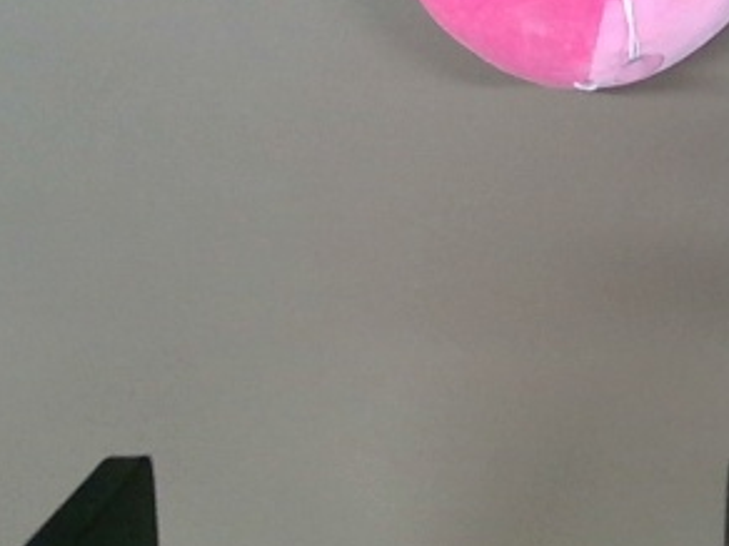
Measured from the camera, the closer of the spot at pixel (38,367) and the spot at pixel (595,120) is the spot at pixel (595,120).
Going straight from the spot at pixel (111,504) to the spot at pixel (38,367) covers 60.7 cm.
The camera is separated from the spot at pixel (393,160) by 63.4 cm.
